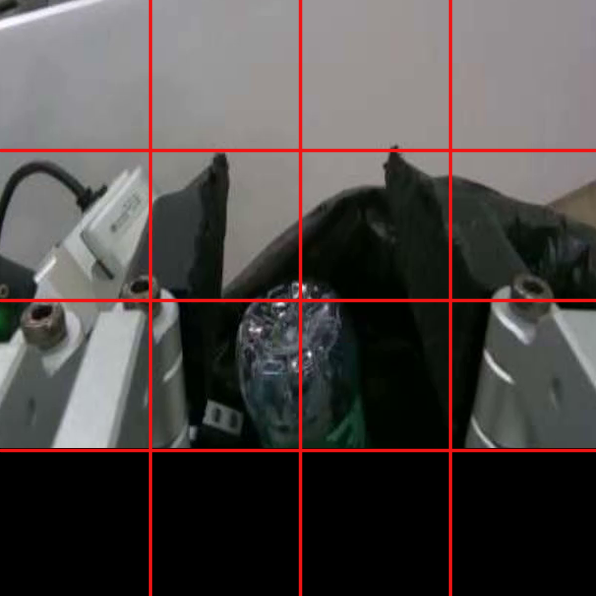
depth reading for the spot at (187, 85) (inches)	20.3
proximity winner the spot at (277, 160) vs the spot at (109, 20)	spot at (109, 20)
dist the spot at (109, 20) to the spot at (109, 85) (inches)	2.0
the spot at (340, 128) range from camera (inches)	24.3
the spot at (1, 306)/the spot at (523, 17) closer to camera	spot at (1, 306)
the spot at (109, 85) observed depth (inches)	19.0
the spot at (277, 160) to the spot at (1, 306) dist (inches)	16.4
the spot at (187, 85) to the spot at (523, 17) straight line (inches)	18.7
